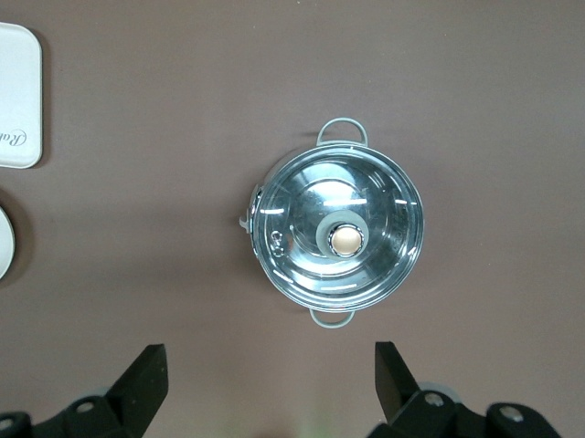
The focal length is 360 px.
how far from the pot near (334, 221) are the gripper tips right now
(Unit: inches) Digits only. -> 12.1
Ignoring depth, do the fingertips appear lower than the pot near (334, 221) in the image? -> yes
